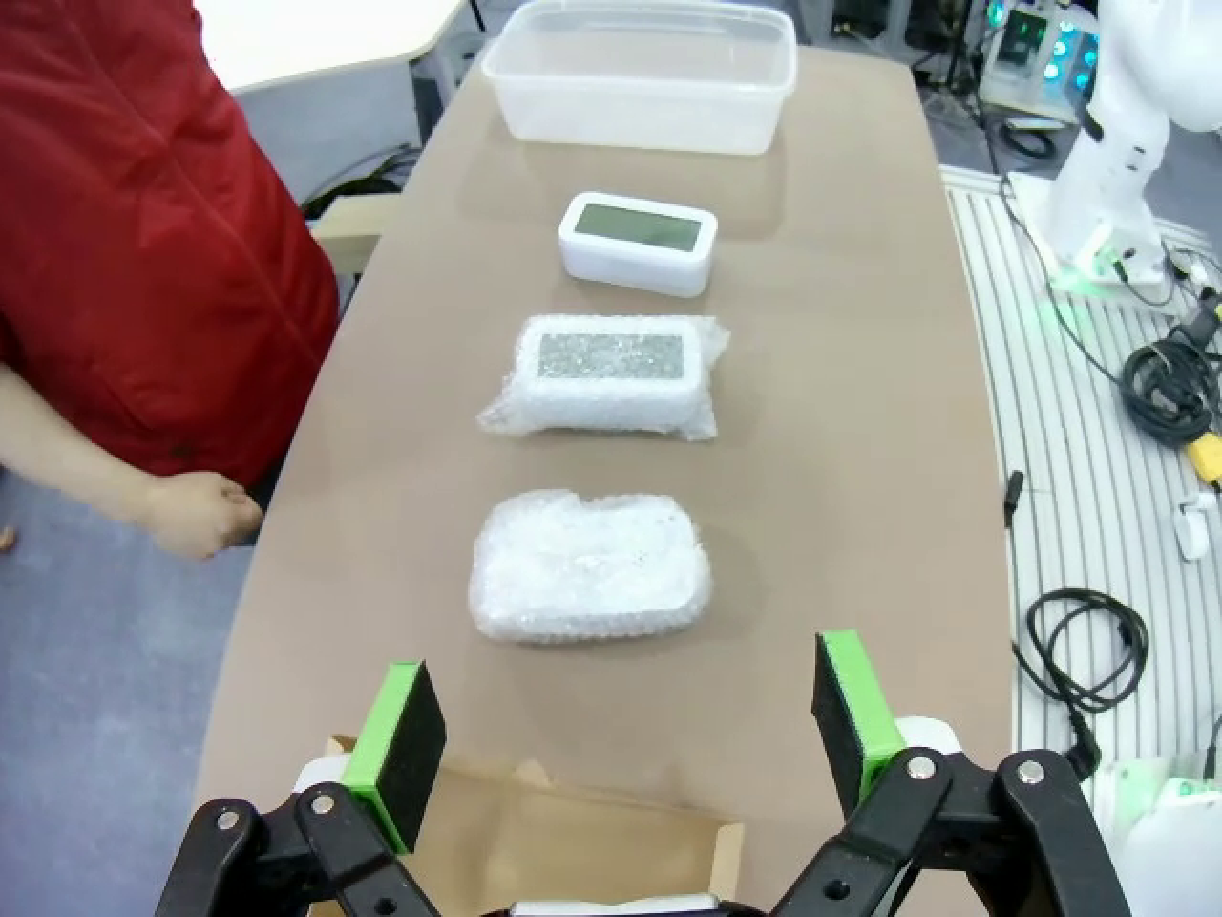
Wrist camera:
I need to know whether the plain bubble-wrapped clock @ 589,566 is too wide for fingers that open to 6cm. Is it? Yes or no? Yes.
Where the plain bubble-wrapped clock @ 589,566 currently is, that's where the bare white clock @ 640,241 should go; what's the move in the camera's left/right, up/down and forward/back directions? 3.8cm to the left, 26.0cm down, 14.8cm back.
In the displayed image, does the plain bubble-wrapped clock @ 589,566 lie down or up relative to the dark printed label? Down.
